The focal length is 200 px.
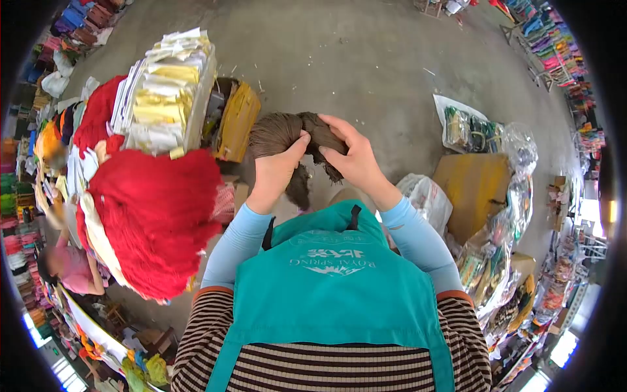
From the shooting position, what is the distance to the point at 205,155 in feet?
2.316

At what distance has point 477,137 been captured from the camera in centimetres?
115.3

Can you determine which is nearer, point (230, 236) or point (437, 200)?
point (230, 236)

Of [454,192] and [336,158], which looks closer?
[336,158]

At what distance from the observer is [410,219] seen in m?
0.310

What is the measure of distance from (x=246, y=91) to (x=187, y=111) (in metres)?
0.527

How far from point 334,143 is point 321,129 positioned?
32mm

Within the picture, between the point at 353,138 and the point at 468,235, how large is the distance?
1.187 m

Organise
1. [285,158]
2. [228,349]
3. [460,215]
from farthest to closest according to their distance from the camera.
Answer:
[460,215], [285,158], [228,349]

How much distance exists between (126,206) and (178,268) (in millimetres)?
268

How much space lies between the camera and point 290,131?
1.001ft

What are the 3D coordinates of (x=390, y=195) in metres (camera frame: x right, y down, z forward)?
(0.140, 0.006, 0.317)

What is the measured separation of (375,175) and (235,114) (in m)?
0.931

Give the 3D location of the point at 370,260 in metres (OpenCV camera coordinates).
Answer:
(0.083, 0.090, 0.244)

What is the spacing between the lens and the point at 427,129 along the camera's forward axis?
1298 millimetres

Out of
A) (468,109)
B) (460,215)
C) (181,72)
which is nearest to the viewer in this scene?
(181,72)

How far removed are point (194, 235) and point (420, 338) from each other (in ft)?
2.170

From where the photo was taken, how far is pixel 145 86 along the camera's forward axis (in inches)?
20.65

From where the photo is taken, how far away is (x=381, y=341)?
0.464ft

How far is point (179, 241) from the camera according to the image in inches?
20.78

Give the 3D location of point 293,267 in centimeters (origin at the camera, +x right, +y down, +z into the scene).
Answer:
(-1.6, 9.3, 23.7)

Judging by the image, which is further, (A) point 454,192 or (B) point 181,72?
(A) point 454,192

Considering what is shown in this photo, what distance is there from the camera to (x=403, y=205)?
313 millimetres
